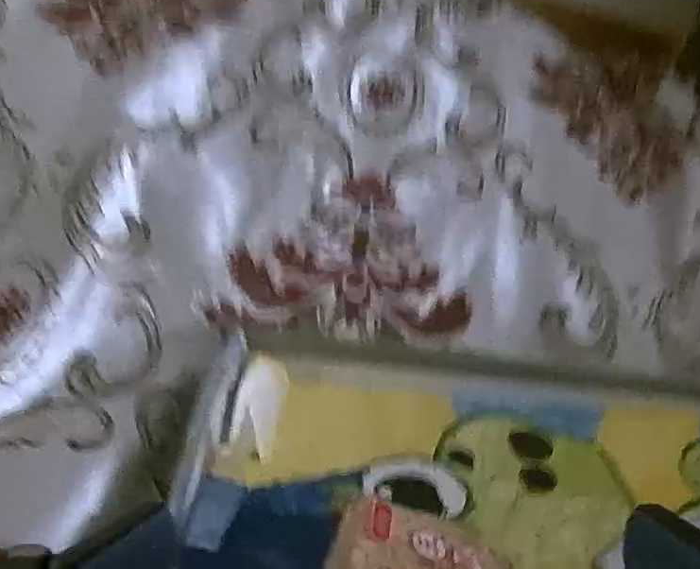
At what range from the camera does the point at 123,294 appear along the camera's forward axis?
370mm

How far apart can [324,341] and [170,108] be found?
18.7 cm

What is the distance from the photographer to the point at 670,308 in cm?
46.5

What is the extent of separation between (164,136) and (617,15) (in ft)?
2.540

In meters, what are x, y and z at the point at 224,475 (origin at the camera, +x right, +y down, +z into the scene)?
(-0.058, 0.086, 0.308)

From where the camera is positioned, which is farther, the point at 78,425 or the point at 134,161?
the point at 134,161

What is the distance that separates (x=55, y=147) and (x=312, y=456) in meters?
0.241

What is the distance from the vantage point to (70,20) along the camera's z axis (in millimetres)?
464

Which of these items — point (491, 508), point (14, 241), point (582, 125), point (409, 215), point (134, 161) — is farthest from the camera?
point (582, 125)

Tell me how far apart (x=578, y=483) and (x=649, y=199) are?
10.58 inches

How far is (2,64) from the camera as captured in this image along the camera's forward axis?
0.427 metres

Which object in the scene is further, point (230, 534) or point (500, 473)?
point (500, 473)

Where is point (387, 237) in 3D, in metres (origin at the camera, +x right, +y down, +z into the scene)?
(0.024, -0.030, 0.446)

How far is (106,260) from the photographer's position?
369 mm

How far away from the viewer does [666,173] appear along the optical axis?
544 millimetres

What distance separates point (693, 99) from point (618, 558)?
1.898 ft

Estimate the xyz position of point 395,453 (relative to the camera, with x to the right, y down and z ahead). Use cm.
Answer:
(2.3, 8.5, 34.7)

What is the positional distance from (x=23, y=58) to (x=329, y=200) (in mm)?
240

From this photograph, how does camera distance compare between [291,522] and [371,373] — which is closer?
[291,522]

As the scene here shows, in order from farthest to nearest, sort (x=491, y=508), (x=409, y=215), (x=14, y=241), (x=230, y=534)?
1. (x=409, y=215)
2. (x=14, y=241)
3. (x=491, y=508)
4. (x=230, y=534)

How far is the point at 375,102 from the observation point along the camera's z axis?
1.619 ft

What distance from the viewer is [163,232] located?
0.394m

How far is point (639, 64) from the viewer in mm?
782
